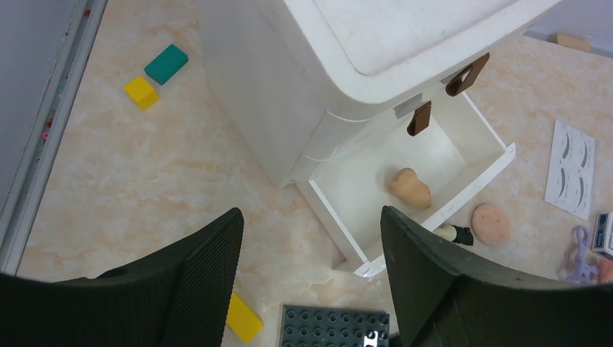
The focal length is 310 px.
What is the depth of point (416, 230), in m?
0.110
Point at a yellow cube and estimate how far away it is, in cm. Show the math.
Pixel: (139, 90)
Opposite edges: (132, 99), (150, 85)
Size in the image = √((150 - 132)² + (99 - 85)²) = 23 px
Real size ≈ 2.6 cm
Distance from the camera = focal length · real size / size in the image = 310 · 2.6 / 23 = 35.0 cm
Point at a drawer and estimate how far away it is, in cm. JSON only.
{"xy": [456, 155], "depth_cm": 45.1}
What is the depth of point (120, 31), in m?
0.397
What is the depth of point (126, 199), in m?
0.349
